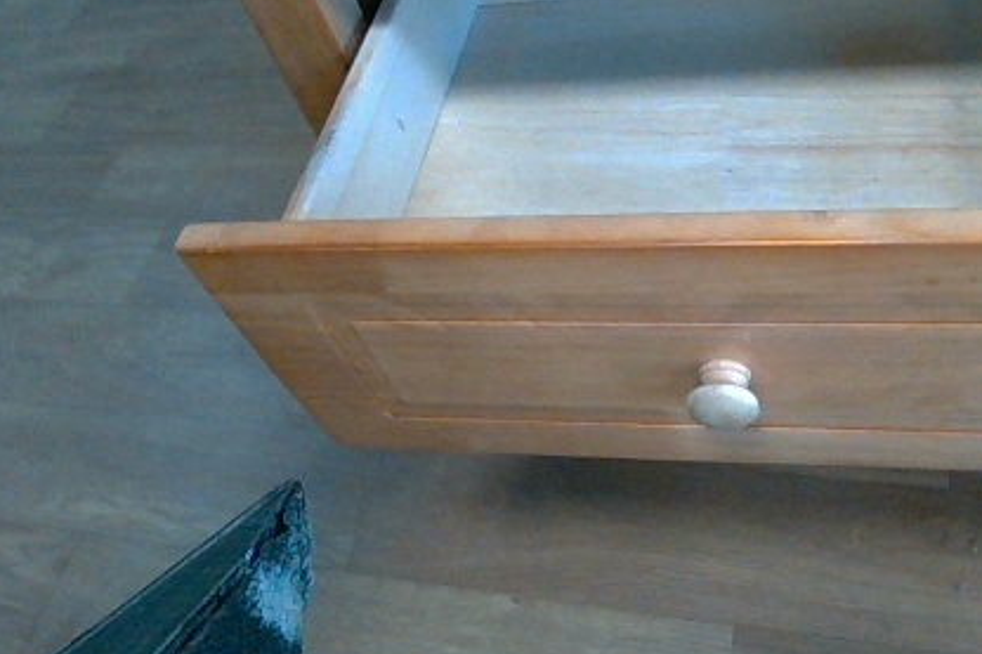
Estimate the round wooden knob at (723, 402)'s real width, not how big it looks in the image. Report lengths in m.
0.022 m
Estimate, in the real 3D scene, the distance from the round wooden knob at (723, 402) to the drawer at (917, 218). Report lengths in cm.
9.7 cm
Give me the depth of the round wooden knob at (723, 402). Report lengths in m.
0.328 m
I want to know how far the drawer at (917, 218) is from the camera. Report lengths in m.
0.269 m
